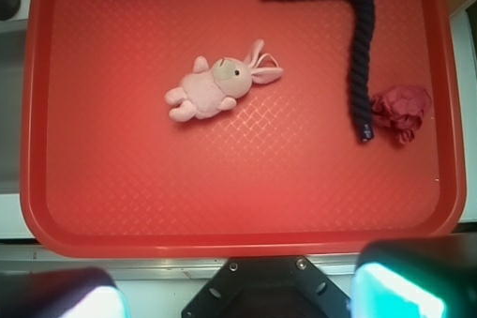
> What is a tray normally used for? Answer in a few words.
Carrying or holding items
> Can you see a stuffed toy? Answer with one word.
Yes
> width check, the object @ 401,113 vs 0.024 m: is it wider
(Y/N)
Y
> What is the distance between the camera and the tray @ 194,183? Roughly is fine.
0.29 m
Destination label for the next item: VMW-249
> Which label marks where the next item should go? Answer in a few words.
VMW-249
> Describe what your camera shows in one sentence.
A red tray holds a small pink toy rabbit, a length of thick dark rope and a crumpled dark pink object, with parts of a gripper visible at the bottom edge.
